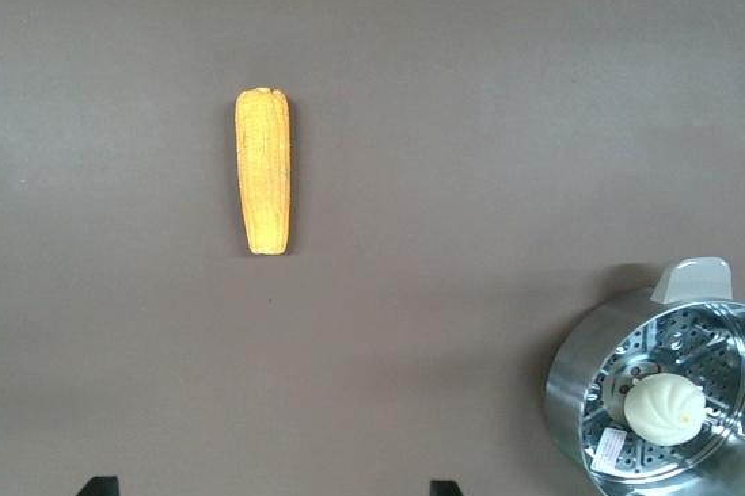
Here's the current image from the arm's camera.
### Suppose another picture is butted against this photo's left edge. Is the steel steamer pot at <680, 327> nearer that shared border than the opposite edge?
no

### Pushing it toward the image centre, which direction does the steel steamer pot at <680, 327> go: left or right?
left

